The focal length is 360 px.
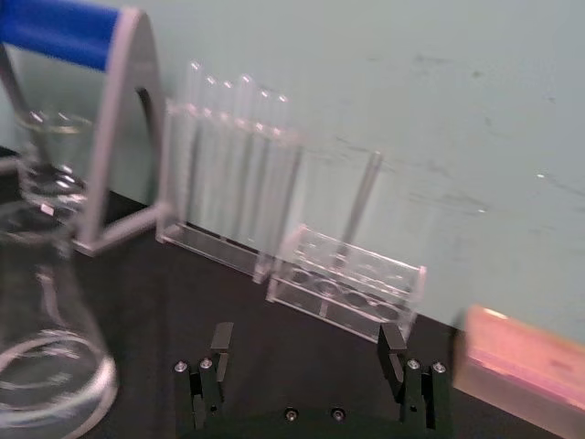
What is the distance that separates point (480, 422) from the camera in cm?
32.2

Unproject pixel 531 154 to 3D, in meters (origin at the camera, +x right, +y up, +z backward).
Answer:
(0.238, 0.065, -0.352)

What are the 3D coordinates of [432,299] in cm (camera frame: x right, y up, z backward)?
(17.5, -9.8, -44.1)

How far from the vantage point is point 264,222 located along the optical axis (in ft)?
1.64

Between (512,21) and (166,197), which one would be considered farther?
(166,197)

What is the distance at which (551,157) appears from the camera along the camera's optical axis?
1.138ft

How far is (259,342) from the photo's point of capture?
0.35 m

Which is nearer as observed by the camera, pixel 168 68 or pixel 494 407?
pixel 494 407

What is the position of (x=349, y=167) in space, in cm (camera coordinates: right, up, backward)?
(7.1, 6.2, -42.9)

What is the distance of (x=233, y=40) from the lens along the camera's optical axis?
0.44m

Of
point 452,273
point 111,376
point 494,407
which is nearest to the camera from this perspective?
point 111,376

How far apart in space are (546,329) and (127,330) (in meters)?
0.44

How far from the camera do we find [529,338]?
36.1 cm

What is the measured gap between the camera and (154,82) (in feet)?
1.40

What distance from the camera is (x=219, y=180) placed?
50.1 centimetres

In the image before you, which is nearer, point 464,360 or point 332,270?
point 464,360

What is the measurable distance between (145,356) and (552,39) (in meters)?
0.46

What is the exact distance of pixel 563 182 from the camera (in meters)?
0.35

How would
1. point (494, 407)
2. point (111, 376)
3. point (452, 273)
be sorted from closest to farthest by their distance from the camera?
point (111, 376) < point (494, 407) < point (452, 273)

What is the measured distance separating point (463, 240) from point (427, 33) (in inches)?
8.74

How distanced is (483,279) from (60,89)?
0.67 metres

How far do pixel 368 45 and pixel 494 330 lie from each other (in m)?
0.32

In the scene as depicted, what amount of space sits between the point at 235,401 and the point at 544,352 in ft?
0.97
